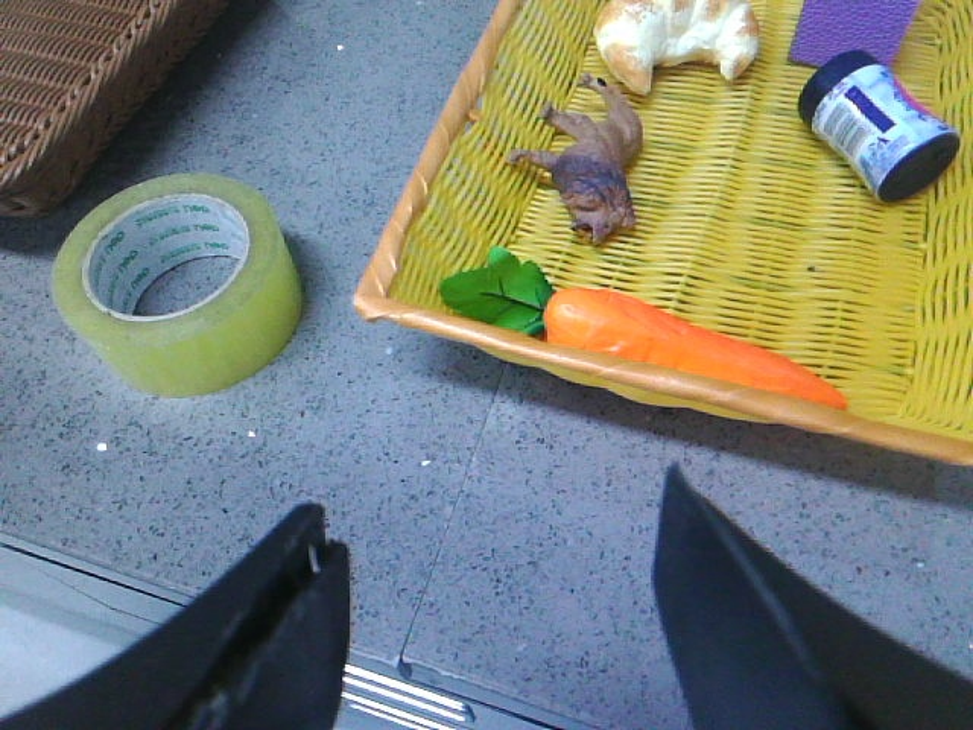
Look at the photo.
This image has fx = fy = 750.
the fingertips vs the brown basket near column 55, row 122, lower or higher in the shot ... lower
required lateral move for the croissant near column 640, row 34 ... right
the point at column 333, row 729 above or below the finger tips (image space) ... below
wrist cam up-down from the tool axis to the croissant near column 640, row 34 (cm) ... up 8.8
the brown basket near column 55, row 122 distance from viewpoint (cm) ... 39.8
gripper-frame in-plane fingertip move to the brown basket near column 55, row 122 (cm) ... left 23.0, up 4.2
